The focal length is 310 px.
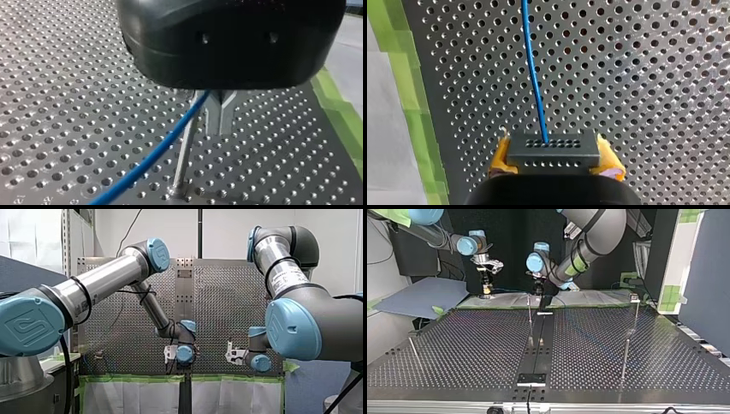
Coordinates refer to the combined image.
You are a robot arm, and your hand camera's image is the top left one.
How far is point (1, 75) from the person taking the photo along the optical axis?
358 millimetres

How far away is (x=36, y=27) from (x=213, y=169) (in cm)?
33.9

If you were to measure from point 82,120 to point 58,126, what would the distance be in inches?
0.92

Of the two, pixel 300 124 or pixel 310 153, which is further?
pixel 300 124

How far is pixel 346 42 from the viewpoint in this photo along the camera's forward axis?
645 millimetres

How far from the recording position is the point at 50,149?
28.4 centimetres

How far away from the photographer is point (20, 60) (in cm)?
38.7

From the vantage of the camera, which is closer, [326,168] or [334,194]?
[334,194]

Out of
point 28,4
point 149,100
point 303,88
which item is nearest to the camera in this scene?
point 149,100

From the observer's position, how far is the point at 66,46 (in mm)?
430

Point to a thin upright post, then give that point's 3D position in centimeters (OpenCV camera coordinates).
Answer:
(182, 157), at (0.1, 4.4, 24.1)

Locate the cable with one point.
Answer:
(145,166)

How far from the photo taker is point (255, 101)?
1.302 feet

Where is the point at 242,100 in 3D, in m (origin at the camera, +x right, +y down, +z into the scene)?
(0.079, -0.003, 0.396)

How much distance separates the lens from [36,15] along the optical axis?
0.487 m

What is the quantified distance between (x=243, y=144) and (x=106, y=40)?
0.261m

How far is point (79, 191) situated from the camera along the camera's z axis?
0.832 feet

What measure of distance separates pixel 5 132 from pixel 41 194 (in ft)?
0.272

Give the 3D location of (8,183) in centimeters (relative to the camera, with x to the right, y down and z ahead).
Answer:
(-13.7, 6.4, 25.0)
